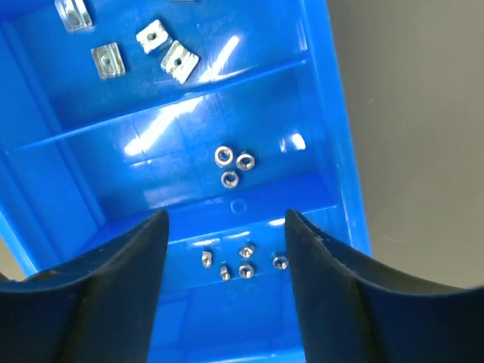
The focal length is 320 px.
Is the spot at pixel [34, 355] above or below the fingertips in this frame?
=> Below.
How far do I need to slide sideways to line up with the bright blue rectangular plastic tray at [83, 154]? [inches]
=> 4.5 in left.
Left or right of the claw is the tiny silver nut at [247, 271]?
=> Right.
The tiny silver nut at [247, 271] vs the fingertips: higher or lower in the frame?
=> Lower.
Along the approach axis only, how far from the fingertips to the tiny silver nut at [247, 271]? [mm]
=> 30 mm.
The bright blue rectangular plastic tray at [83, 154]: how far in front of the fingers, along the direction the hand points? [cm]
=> 8.9 cm.
